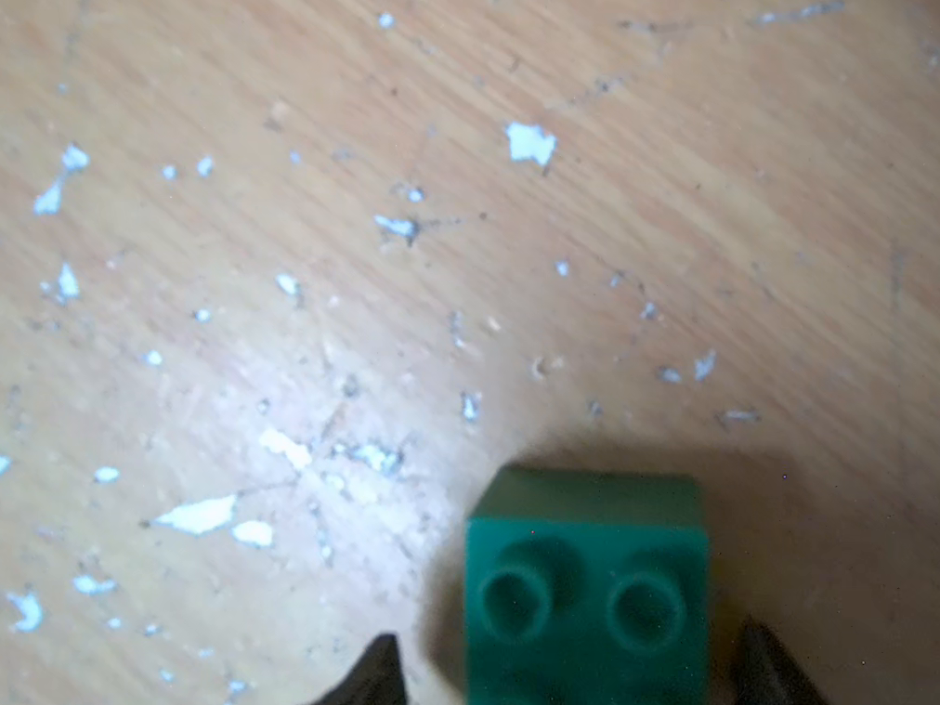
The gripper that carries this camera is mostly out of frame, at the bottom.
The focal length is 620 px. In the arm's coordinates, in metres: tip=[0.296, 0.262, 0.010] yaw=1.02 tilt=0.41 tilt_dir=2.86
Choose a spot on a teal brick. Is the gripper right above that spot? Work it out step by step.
Teal brick: at (586, 675)
Spot straight below the gripper: (558, 665)
Gap right in the image ~ 0.005 m
Gap up in the image ~ 0.008 m
Image right, in the arm's axes = (cos(yaw), sin(yaw)) = (cos(1.02), sin(1.02)) = (0.523, 0.852)
Image up, in the arm's axes = (-sin(yaw), cos(yaw)) = (-0.852, 0.523)
Move = gap right * image right + gap up * image up = 0.005 * (0.523, 0.852) + 0.008 * (-0.852, 0.523) = (-0.004, 0.008) m
Goal = tip + move = (0.296, 0.262) + (-0.004, 0.008) = (0.292, 0.270) m
Distance to move = sqrt((-0.004)**2 + 0.008**2) = 0.009 m
Lined up (within 0.02 m)? 0.009 < 0.02, so yes
